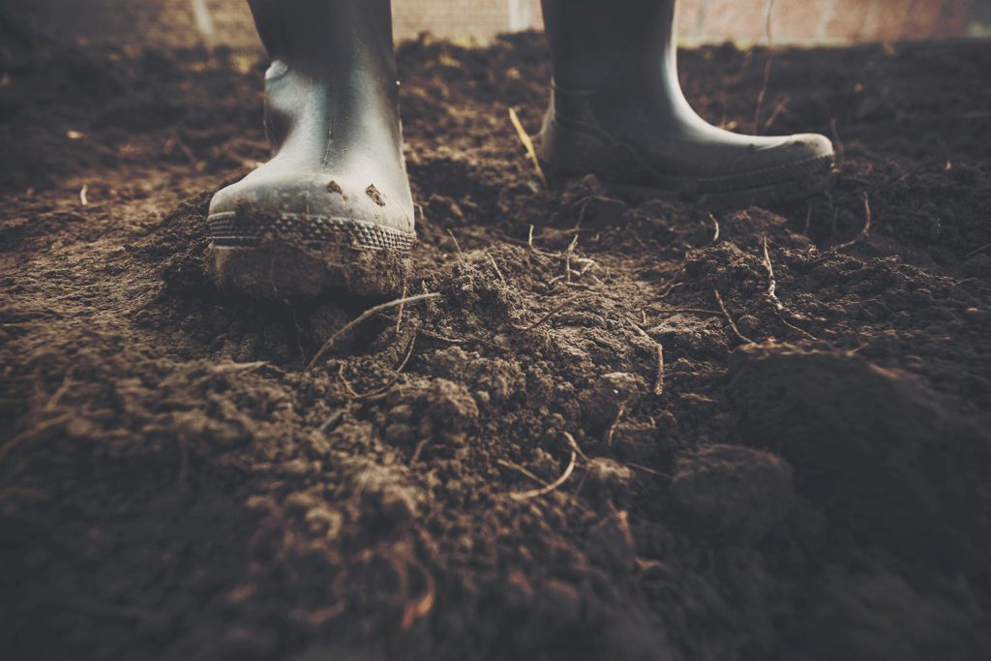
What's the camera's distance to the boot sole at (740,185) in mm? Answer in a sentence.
Its depth is about 409 mm.
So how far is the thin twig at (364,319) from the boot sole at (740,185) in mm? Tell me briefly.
326 mm
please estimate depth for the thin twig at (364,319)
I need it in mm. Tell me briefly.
Roughly 285 mm.
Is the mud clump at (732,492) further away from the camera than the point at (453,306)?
no
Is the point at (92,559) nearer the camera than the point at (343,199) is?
yes
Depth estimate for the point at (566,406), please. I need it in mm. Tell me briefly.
About 261 mm.
